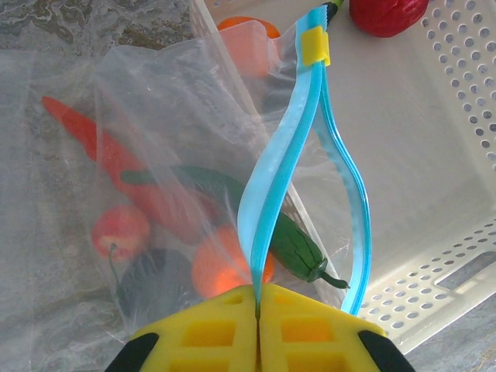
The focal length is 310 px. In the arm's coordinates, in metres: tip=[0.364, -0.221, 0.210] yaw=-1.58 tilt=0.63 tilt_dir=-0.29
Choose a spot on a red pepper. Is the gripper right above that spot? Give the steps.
Red pepper: at (173, 205)
Going straight down, the gripper lands at: (214, 257)
Offset right in the image ≈ -0.037 m
Offset up in the image ≈ 0.046 m
Image right, in the arm's axes = (cos(yaw), sin(yaw)) = (cos(-1.58), sin(-1.58)) = (-0.009, -1.000)
Image up, in the arm's axes = (-sin(yaw), cos(yaw)) = (1.000, -0.009)
Move = offset right * image right + offset up * image up = -0.037 * (-0.009, -1.000) + 0.046 * (1.000, -0.009) = (0.046, 0.037) m
New position = tip + move = (0.364, -0.221) + (0.046, 0.037) = (0.410, -0.184) m
Distance to move = sqrt(0.046^2 + 0.037^2) = 0.059 m
Lined up (within 0.02 m)? 0.059 >= 0.02, so no
